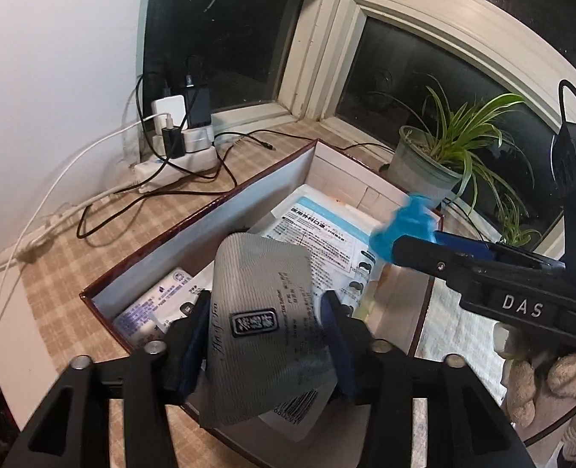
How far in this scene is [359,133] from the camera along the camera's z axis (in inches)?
23.41

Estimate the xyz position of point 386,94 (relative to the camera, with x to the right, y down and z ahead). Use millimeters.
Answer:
(233, -317, 513)

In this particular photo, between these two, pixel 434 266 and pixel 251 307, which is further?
pixel 434 266

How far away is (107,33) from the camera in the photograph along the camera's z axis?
0.527 feet

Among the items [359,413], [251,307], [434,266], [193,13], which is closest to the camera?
[251,307]

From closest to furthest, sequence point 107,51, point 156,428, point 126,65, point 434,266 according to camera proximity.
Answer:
point 156,428 < point 434,266 < point 107,51 < point 126,65

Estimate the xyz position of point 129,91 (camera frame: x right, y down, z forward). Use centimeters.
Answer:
(-18.4, -17.0, 23.6)

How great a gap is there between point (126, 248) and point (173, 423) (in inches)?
7.46

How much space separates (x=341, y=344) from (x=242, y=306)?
38 mm

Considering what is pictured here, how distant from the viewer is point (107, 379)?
58 mm

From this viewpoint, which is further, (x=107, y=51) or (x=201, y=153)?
(x=201, y=153)

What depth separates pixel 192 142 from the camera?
0.328m

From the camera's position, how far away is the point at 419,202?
6.76 inches

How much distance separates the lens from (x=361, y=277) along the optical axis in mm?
217

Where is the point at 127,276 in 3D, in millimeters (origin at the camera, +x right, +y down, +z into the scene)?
(-103, 28, 145)

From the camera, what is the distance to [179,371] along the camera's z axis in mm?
67

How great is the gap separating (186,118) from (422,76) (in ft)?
1.590

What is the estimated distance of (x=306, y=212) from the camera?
25.6cm

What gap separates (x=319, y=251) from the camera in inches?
8.72

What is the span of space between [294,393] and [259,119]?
528 mm

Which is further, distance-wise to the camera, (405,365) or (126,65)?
(126,65)

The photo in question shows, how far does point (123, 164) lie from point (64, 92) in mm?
141

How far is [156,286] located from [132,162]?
0.725 ft
